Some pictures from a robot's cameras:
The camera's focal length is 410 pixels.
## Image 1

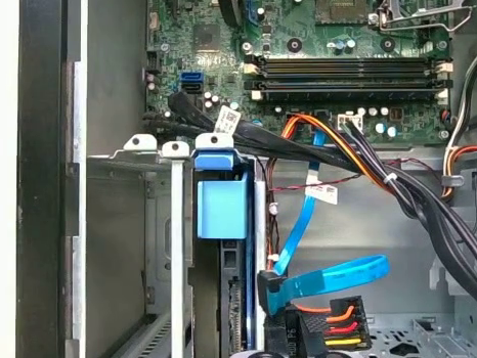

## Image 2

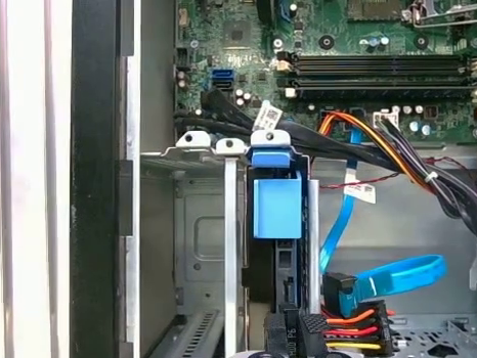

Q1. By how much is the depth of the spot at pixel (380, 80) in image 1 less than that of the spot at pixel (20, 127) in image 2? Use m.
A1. 0.048 m

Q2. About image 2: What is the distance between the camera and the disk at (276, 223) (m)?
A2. 0.178 m

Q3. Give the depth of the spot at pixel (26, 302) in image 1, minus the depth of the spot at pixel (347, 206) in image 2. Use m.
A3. -0.086 m

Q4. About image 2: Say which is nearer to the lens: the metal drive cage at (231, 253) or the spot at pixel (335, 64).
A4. the metal drive cage at (231, 253)

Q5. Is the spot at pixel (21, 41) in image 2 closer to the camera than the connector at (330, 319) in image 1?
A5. no

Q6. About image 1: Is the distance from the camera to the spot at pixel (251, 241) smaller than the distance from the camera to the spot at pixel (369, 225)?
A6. yes

